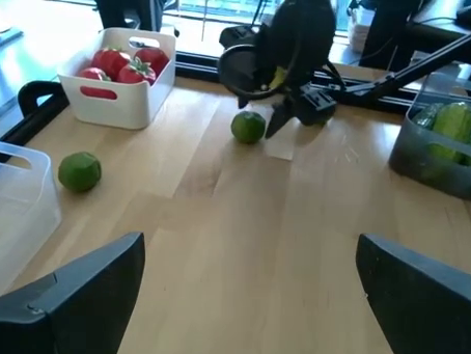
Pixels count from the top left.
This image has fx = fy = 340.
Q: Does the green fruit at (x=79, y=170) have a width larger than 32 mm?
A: yes
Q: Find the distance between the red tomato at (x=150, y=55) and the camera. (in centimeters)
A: 58.6 cm, roughly.
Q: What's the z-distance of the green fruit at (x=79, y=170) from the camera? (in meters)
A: About 0.415 m from the camera.
